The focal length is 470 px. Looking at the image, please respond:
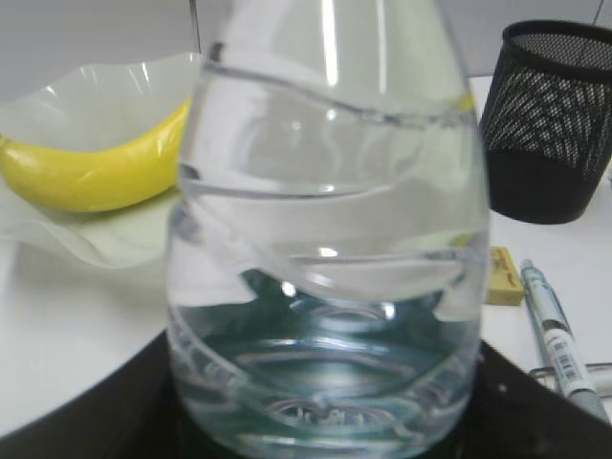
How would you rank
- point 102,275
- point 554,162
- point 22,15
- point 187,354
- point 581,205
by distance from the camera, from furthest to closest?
point 22,15 → point 581,205 → point 554,162 → point 102,275 → point 187,354

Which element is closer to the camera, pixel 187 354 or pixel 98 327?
pixel 187 354

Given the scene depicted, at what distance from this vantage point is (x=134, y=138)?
1.117ft

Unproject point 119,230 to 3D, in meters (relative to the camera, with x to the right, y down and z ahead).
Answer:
(-0.110, 0.011, 0.278)

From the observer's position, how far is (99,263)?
7.45 inches

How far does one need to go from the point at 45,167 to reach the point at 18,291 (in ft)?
0.22

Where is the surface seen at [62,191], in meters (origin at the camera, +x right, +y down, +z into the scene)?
(-0.133, -0.011, 0.260)

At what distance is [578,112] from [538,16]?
0.26 metres

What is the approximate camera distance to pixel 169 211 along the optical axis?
28.8cm

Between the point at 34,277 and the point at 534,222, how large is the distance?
0.29 m

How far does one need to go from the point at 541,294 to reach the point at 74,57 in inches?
14.85

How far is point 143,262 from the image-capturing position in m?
0.21

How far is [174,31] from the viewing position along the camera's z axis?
15.41 inches

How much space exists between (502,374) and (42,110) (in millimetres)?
315

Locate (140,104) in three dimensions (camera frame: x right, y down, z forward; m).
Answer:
(-0.120, -0.078, 0.341)

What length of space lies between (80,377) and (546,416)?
0.624ft

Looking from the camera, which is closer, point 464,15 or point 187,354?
point 187,354

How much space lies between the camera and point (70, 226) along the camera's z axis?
0.899ft

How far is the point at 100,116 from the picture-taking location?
0.33 meters

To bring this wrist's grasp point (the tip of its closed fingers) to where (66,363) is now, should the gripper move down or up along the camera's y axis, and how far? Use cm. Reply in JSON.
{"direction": "down", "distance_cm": 3.1}

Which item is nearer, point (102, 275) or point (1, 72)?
point (102, 275)

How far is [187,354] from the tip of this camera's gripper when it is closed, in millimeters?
37

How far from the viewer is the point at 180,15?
1.267ft

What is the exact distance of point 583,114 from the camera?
0.817 ft

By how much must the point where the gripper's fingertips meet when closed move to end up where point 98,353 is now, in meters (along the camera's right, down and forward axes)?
(-0.095, 0.028, 0.092)

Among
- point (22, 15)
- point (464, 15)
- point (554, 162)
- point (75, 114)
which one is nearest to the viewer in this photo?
point (554, 162)

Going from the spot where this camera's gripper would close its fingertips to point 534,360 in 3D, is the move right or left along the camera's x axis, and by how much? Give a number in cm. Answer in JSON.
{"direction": "right", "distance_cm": 10.0}
